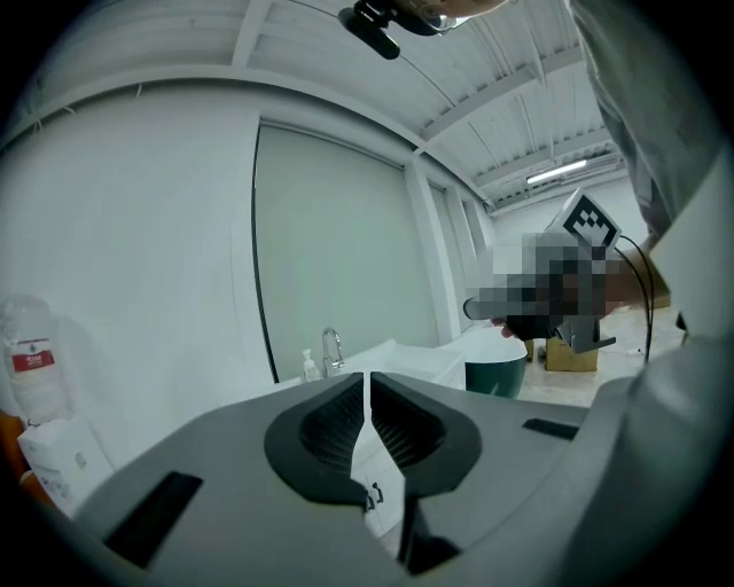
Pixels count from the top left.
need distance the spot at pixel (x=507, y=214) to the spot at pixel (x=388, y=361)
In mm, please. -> 4934
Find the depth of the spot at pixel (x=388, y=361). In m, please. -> 0.927
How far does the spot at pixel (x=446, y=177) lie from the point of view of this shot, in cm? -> 222.1
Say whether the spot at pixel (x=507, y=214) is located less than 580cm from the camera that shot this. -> yep
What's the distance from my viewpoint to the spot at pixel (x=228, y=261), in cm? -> 63.2
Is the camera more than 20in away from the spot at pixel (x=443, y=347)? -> yep
